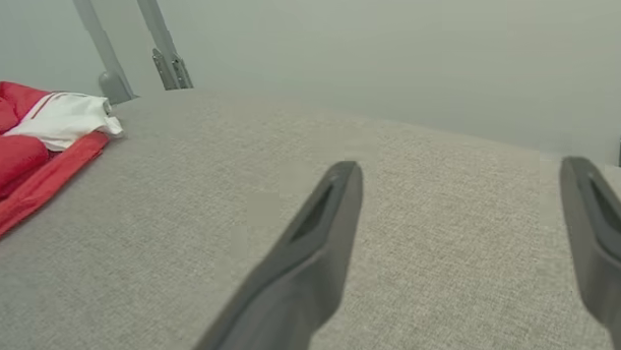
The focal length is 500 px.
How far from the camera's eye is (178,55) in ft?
3.90

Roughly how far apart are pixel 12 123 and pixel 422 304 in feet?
1.49

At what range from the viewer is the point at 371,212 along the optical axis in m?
0.33

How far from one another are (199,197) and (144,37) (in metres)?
0.91

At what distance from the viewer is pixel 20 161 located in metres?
0.46

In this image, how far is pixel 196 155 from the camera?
1.497 feet

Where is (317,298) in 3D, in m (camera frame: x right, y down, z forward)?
(0.001, 0.020, 0.085)

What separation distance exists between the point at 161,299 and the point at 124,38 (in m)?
0.97

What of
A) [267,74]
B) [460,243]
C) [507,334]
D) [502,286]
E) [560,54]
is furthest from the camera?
[267,74]

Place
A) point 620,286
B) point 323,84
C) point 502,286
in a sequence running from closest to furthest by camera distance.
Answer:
point 620,286, point 502,286, point 323,84

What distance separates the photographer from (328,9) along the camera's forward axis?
0.80m

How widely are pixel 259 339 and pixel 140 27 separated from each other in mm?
1214

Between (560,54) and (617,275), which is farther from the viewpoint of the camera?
(560,54)

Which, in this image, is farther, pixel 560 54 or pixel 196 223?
pixel 560 54

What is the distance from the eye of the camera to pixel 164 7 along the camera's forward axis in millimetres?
1126

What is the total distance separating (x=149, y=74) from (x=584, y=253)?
49.09 inches

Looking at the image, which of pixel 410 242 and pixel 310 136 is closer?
pixel 410 242

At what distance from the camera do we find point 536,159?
34.7cm

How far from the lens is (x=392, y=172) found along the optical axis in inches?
14.37

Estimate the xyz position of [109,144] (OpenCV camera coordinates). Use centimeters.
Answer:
(-18.1, -2.9, 52.2)

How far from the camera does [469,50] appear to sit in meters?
0.66

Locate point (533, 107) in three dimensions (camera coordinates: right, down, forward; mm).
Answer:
(296, -90, 632)

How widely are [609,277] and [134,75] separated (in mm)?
1223
